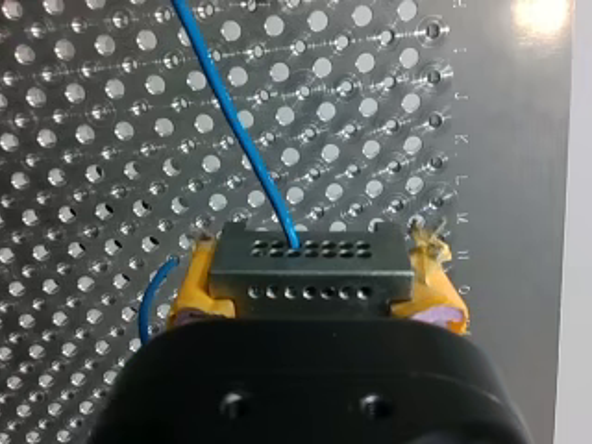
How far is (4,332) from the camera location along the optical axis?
32.5 cm

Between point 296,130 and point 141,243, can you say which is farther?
point 141,243

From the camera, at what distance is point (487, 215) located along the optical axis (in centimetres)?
27.9

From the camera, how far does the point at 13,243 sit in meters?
0.305

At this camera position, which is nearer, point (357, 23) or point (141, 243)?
point (357, 23)

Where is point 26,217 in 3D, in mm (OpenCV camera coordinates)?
(-144, -2, 302)

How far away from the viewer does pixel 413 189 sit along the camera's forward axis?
10.94 inches

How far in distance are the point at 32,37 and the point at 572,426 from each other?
362 millimetres

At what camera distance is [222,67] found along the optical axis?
26.6cm

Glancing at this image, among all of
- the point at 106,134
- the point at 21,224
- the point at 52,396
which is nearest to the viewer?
the point at 106,134

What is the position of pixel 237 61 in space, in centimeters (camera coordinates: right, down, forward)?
(-2.8, -7.6, 26.4)

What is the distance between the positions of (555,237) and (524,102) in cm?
7.2

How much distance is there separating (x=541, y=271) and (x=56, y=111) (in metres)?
0.260

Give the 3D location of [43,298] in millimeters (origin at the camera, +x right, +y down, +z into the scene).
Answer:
(-142, 43, 315)

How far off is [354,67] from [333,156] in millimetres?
43

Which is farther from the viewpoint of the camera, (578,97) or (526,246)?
(526,246)

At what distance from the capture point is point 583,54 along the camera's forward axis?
0.844 feet

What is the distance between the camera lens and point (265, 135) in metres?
0.276

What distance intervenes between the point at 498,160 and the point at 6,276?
0.887 ft

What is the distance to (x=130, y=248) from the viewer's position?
11.84 inches

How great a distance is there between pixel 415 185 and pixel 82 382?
8.92 inches

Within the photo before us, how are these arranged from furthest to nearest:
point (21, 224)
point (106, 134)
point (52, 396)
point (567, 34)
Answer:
point (52, 396) > point (21, 224) > point (106, 134) > point (567, 34)

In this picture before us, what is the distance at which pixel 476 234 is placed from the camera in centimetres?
28.3
